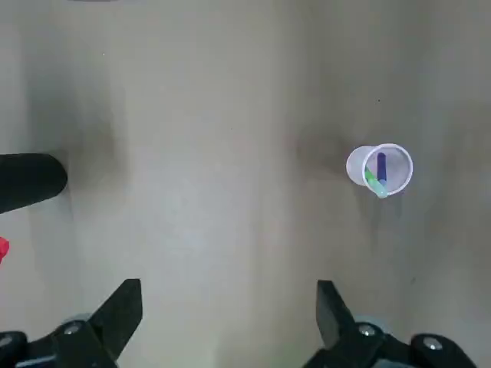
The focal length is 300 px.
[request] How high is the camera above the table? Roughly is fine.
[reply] Roughly 24 inches.
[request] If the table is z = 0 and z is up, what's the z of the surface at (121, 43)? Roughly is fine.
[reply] Roughly 0 inches.
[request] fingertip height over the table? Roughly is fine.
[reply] Roughly 18 inches.
